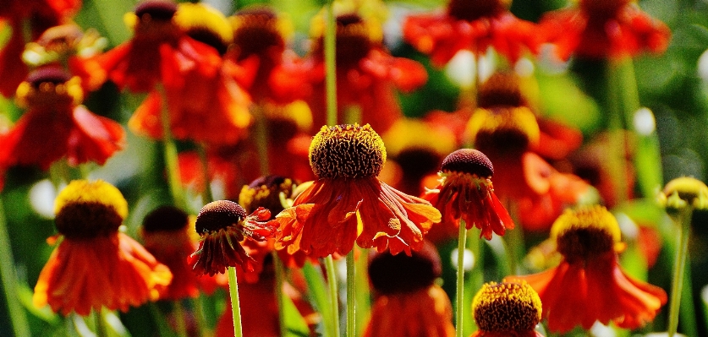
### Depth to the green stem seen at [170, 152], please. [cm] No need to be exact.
41 centimetres

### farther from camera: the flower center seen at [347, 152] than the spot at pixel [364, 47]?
No

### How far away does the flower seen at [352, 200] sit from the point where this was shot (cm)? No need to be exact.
30 centimetres

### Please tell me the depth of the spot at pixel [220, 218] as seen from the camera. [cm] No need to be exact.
29 centimetres

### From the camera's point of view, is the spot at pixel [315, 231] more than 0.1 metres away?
Yes

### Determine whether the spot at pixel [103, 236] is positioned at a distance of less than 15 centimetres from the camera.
No

